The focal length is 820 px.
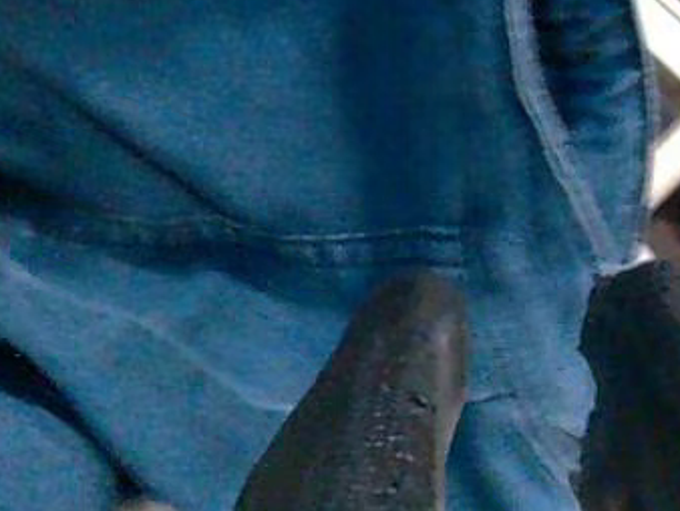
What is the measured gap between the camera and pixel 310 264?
223 mm

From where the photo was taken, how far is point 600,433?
8.0cm

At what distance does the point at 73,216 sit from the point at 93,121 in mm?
34

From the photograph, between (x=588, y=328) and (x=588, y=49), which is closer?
(x=588, y=328)

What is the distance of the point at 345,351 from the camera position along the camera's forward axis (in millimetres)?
82

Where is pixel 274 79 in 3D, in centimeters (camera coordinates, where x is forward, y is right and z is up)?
(20.7, -1.6, 4.5)

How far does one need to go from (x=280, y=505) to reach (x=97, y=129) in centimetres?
18.1

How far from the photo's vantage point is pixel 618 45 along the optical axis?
0.551 feet

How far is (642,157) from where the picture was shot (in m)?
0.174

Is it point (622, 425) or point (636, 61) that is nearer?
point (622, 425)

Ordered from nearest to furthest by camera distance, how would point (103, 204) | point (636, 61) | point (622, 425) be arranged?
point (622, 425) → point (636, 61) → point (103, 204)

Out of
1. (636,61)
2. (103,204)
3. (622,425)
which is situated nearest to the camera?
(622,425)

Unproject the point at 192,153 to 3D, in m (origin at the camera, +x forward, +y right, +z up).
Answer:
(0.218, -0.038, 0.027)

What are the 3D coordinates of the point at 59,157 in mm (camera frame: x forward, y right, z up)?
(240, -78, 28)

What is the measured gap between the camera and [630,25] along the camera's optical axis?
165mm

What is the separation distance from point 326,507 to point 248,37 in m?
0.162

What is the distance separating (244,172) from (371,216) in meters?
0.036

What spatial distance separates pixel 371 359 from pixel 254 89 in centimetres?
14.4

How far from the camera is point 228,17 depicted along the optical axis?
8.06 inches

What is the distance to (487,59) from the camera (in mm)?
165

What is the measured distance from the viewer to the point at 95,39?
217 mm
